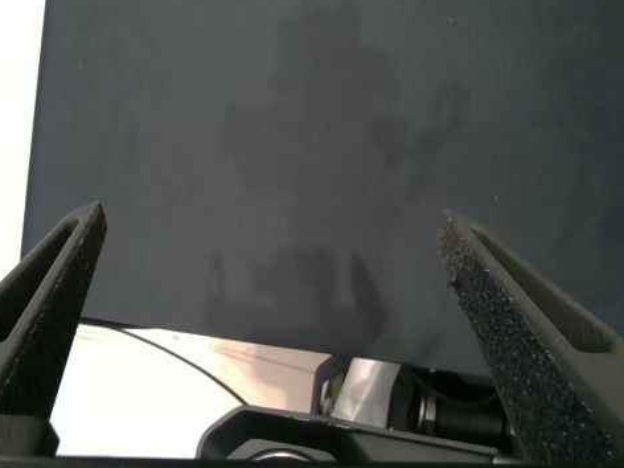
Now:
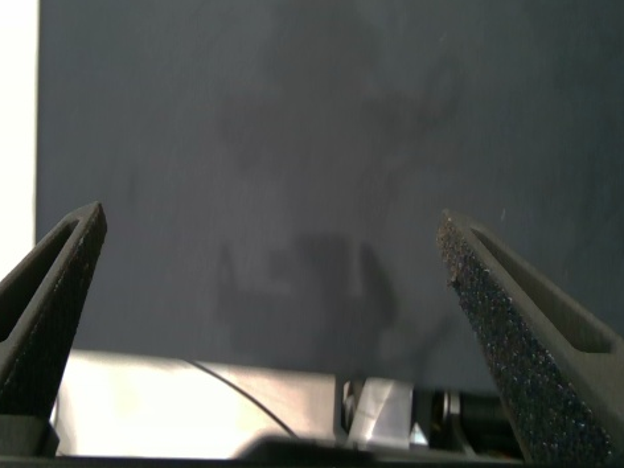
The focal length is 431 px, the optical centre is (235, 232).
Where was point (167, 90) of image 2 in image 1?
[174, 55]
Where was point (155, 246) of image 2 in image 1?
[149, 209]
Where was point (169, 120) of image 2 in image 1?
[174, 85]
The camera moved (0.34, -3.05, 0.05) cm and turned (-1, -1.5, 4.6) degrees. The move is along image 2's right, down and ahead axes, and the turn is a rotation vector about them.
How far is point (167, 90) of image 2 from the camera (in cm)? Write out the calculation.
Same point in image 1: (174, 55)
Lens distortion: small
With the camera's turn undone = (174, 55) rotated by (1, 1.5, -4.6) degrees = (171, 52)
Parallax in y = 52 − 90 = -38 px
Pixels from centre = 52 − 232 = -180 px
Depth = (focal length × move down − pixels from centre × move ahead) ÷ parallax = (431 × (-3.05) − (-180) × 0.05) ÷ (-38) = (-1314.55 − (-9)) ÷ (-38) = -1305.55 ÷ (-38) = 34.4 cm
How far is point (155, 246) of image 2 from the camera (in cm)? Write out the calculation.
Same point in image 1: (149, 209)
Lens distortion: small
With the camera's turn undone = (149, 209) rotated by (1, 1.5, -4.6) degrees = (159, 208)
Parallax in y = 208 − 246 = -38 px
Pixels from centre = 208 − 232 = -24 px
Depth = (focal length × move down − pixels from centre × move ahead) ÷ parallax = (431 × (-3.05) − (-24) × 0.05) ÷ (-38) = (-1314.55 − (-1.2)) ÷ (-38) = -1313.35 ÷ (-38) = 34.6 cm
